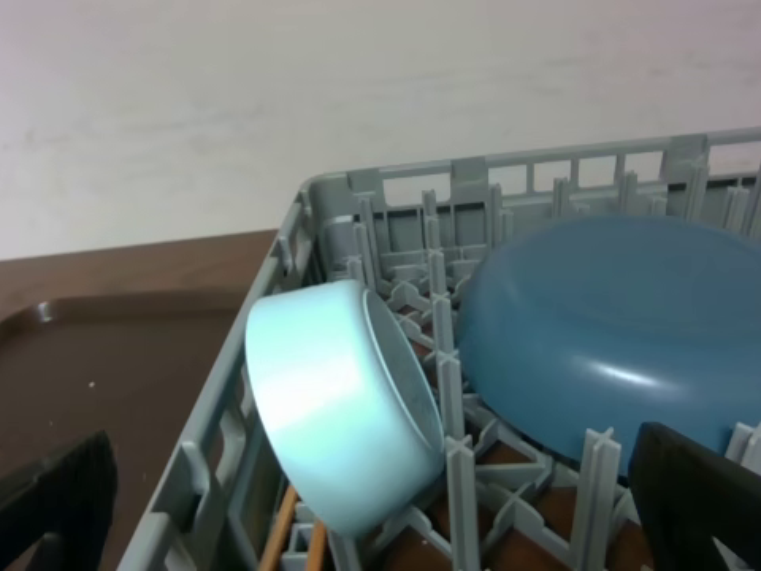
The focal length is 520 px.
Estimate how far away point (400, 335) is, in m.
0.26
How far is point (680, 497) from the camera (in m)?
0.08
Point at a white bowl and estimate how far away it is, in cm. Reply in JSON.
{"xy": [347, 410], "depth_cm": 19.0}
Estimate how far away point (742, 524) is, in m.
0.07
